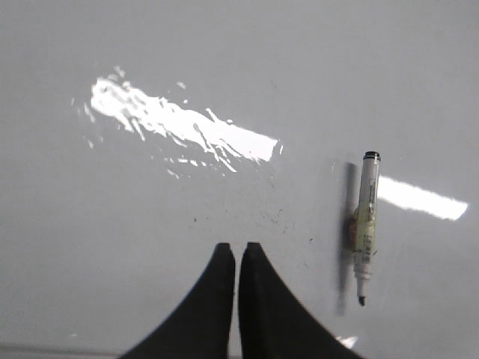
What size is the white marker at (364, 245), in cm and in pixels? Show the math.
Physical size ≈ 13.4 cm
Endpoints: (361, 304), (370, 151)
Apparent size = √((370 - 361)² + (304 - 151)²) = 153 px
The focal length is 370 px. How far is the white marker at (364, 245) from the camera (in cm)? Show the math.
Depth = focal length · physical size / apparent size = 370 · 13.4 / 153 = 32.4 cm
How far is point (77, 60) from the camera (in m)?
0.243
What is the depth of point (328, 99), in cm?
35.2
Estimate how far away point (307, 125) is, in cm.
33.4
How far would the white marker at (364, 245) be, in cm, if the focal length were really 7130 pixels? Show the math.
Depth = focal length · physical size / apparent size = 7130 · 13.4 / 153 = 624.5 cm
